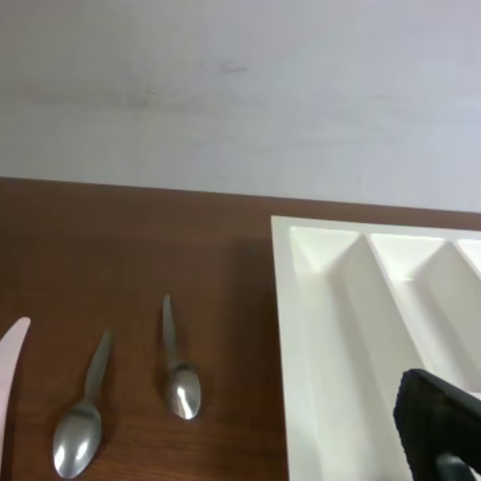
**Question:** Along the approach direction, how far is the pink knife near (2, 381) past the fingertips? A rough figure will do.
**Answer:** 17 cm

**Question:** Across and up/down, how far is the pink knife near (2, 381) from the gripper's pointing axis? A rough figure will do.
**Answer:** left 14 cm / down 16 cm

